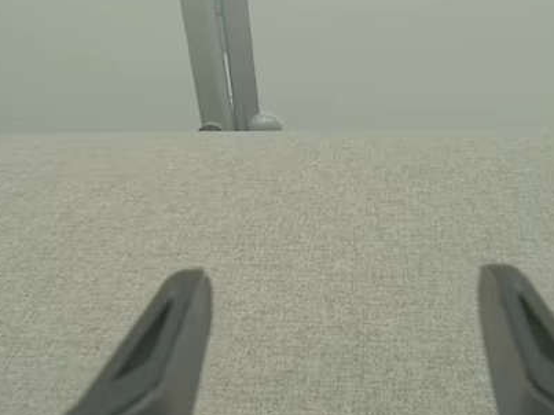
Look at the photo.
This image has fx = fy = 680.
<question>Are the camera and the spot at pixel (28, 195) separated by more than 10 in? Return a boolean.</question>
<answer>true</answer>
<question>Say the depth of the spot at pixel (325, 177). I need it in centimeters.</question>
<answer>39.7 cm</answer>
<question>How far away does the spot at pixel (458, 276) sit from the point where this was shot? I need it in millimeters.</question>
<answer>301 mm</answer>
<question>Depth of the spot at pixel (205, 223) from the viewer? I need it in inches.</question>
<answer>14.2 in</answer>
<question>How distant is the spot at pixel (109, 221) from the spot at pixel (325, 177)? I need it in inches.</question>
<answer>4.9 in</answer>
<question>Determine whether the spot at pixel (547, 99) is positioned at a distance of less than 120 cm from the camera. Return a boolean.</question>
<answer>true</answer>
